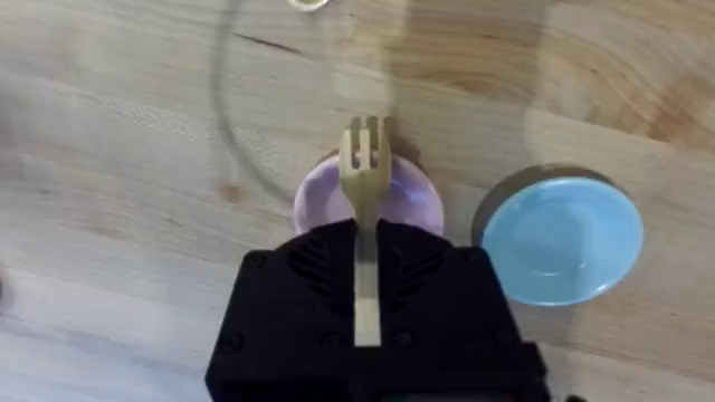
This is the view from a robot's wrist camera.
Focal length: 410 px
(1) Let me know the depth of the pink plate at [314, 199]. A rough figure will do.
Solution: 22 cm
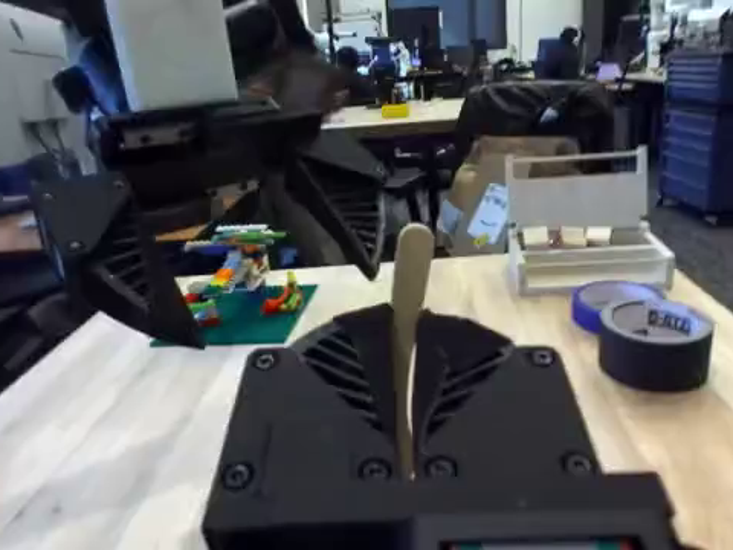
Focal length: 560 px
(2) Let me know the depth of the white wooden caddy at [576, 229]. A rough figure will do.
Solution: 70 cm
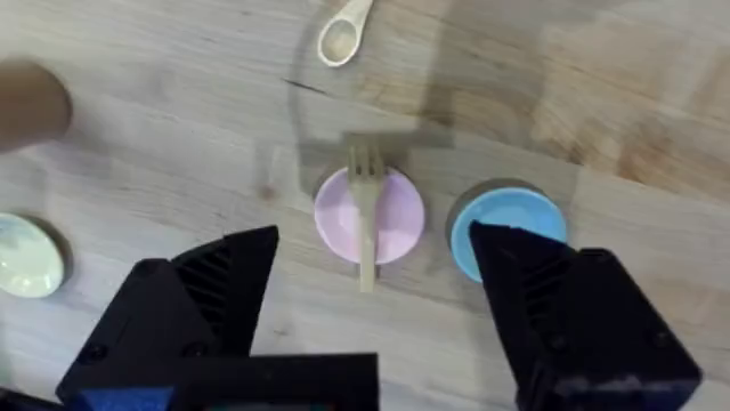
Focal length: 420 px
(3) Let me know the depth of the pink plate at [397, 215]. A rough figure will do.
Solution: 30 cm
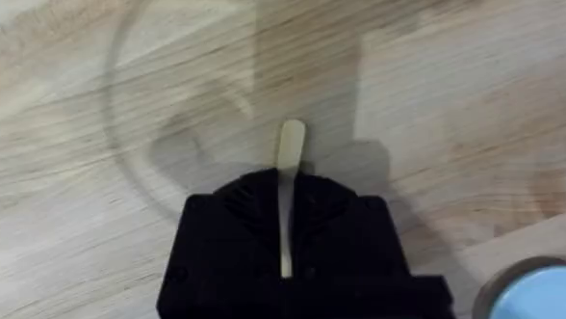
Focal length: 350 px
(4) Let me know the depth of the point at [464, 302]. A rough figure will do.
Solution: 23 cm
